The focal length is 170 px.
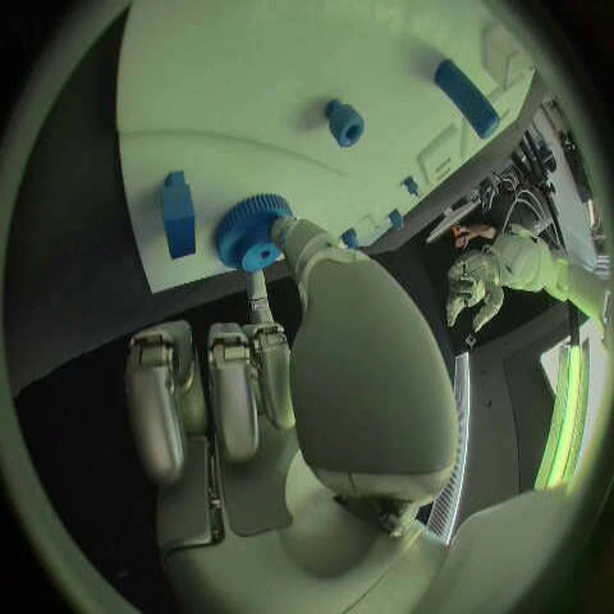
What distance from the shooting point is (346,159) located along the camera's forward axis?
0.102 m

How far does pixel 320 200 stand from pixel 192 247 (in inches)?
4.30

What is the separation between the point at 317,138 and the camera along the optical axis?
7.7 cm

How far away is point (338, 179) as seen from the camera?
0.123 m

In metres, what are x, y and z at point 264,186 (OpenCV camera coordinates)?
(-0.023, -0.060, 0.095)

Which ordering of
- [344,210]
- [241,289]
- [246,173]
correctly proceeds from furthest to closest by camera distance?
[241,289], [344,210], [246,173]

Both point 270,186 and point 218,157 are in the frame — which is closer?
point 218,157

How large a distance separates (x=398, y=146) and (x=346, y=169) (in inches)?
2.13

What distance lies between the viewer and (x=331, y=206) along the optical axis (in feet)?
0.509

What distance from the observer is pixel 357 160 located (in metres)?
0.109

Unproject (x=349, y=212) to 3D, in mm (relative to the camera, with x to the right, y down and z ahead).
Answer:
(55, -88, 185)

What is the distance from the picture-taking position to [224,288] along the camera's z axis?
0.668 feet

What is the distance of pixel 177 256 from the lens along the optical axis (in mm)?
65

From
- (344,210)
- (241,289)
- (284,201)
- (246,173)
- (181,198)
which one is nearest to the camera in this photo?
(181,198)

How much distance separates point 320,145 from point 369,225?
199mm

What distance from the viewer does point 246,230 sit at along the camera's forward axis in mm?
113

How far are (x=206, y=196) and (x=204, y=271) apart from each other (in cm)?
7.2

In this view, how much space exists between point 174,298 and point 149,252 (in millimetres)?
87

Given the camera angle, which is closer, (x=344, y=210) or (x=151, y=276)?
(x=151, y=276)

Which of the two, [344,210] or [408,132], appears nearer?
[408,132]

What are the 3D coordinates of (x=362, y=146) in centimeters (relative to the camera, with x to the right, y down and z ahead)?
(4.2, -8.9, 9.6)

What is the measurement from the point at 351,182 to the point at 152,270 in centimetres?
16.7

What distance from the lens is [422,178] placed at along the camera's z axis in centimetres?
18.0
